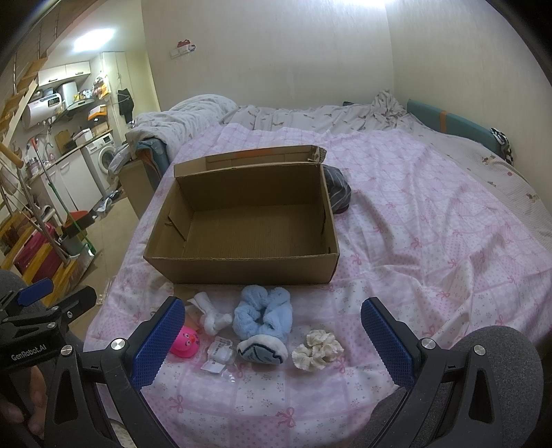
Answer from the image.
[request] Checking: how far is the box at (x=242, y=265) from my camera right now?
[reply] Approx. 27.4 cm
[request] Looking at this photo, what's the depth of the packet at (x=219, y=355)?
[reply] Approx. 23.4 cm
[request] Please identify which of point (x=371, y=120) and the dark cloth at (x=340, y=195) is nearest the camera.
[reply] The dark cloth at (x=340, y=195)
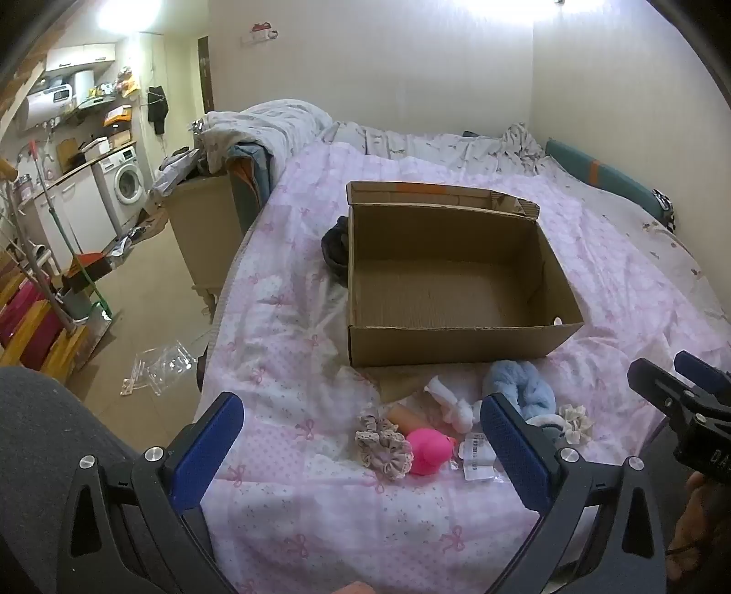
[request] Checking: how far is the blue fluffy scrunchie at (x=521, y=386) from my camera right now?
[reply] Approx. 26.0 cm
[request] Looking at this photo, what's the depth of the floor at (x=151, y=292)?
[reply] Approx. 122.7 cm
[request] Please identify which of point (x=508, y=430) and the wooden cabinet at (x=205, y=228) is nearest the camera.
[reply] Point (x=508, y=430)
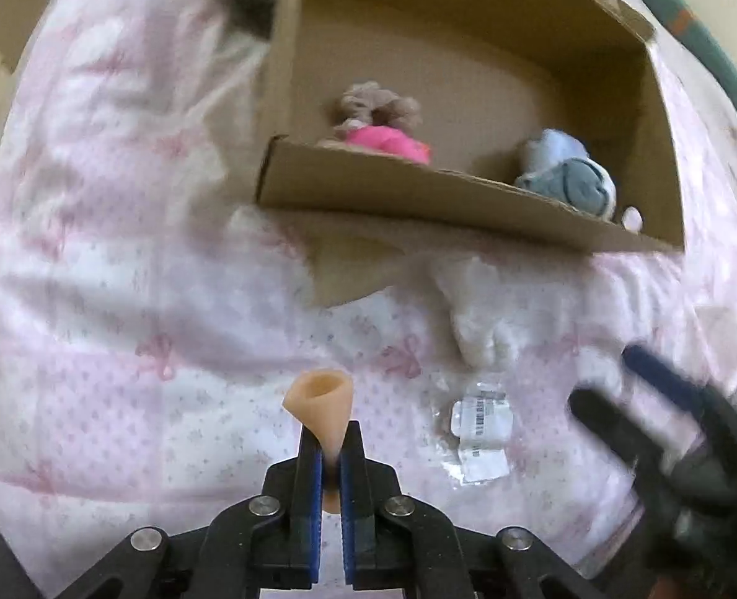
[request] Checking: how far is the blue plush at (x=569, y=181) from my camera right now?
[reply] Approx. 19.4 cm
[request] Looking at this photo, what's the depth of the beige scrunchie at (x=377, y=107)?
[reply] Approx. 21.4 cm
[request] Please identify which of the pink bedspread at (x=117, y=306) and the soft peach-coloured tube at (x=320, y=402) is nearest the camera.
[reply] The soft peach-coloured tube
